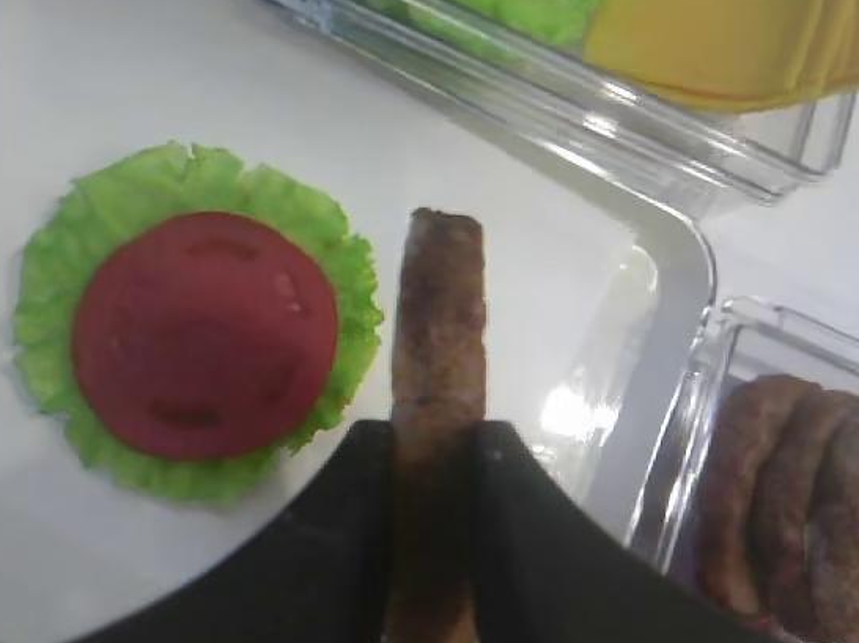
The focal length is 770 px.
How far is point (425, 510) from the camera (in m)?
0.114
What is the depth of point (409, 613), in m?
0.116
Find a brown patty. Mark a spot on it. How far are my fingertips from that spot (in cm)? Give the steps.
Where the fingertips would meet: at (432, 479), depth ≈ 12.2 cm
Brown patty: at (779, 518), depth ≈ 26.0 cm
Ahead = object depth - fingertip depth = 26.0 - 12.2 = 13.8 cm
Right of the fingertips ≈ 11.6 cm
Down from the fingertips ≈ 4.1 cm
Total distance = √(ahead² + right² + down²) = √(13.8² + 11.6² + 4.1²) = 18.5 cm
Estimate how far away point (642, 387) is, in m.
0.305
